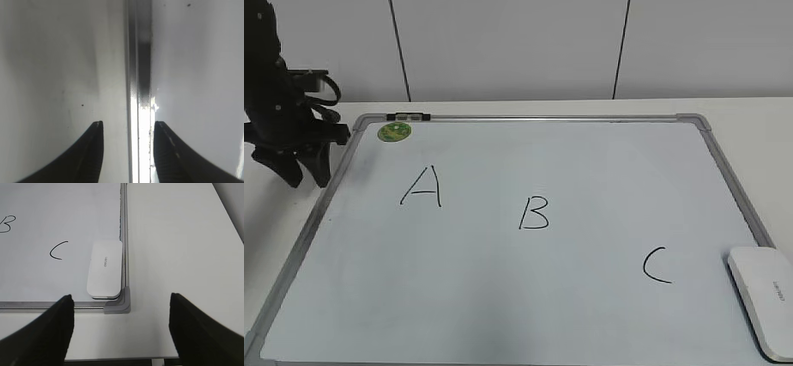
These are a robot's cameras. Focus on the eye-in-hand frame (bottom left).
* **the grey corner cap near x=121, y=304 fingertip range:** 8.6 inches
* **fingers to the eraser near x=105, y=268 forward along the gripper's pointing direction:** 8.9 inches
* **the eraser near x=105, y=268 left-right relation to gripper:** Left
